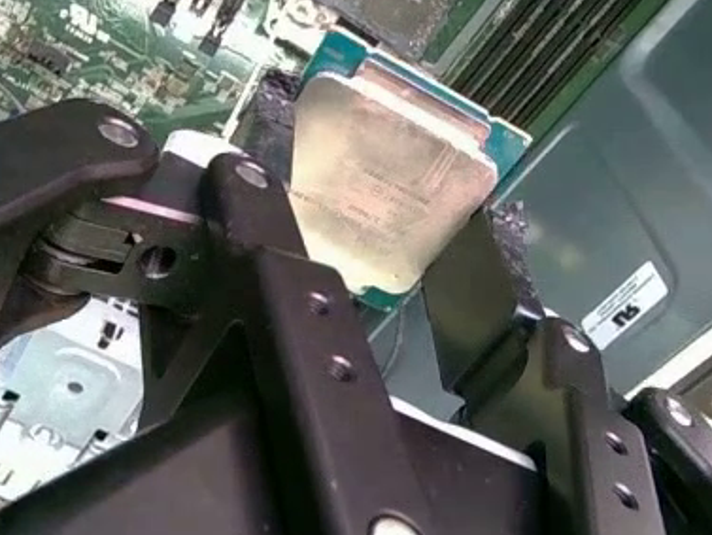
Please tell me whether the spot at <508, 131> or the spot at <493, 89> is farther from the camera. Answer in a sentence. I think the spot at <493, 89>.
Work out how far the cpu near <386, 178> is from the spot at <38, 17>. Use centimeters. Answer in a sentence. The distance is about 21 cm.
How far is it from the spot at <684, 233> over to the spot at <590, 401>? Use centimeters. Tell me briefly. About 14 cm, straight-line.
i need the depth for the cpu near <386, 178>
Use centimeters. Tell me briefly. Roughly 15 cm.
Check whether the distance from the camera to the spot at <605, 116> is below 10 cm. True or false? False.
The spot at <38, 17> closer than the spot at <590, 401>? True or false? False.
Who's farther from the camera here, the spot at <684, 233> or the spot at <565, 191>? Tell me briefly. Looks like the spot at <565, 191>.
